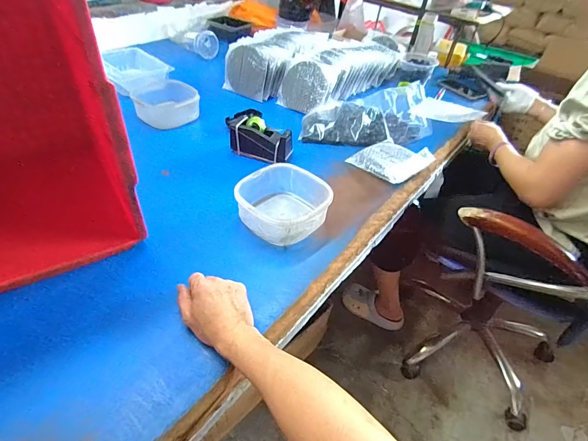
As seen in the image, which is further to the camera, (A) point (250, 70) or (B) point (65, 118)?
(A) point (250, 70)

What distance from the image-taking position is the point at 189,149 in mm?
857

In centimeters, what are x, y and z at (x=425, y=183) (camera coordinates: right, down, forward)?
(32.6, -9.1, 84.9)

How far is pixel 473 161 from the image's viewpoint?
50.02 inches

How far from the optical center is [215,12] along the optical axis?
55.73 inches

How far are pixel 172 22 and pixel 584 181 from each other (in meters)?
1.415

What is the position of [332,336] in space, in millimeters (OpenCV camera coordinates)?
(145, 434, 1281)

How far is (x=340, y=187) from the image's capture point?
31.35 inches

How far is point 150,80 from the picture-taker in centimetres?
98.2

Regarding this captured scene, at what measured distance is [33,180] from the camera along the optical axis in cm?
75.8

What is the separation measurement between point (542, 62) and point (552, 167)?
1.130m

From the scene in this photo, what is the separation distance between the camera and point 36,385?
44.7 cm

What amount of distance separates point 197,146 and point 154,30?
72.4cm

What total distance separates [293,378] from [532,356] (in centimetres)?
132.7

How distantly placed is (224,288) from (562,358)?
1.428 metres

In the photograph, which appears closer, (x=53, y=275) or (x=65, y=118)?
(x=53, y=275)

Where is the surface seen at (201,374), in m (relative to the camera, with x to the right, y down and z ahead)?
(-0.125, 0.208, 0.461)

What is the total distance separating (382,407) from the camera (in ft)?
3.706

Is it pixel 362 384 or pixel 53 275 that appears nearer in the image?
pixel 53 275

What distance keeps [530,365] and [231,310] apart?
130.3 centimetres

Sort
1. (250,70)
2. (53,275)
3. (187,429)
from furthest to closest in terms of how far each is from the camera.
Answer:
(250,70) → (53,275) → (187,429)

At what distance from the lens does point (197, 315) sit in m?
0.478

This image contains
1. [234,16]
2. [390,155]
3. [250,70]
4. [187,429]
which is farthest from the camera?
[234,16]
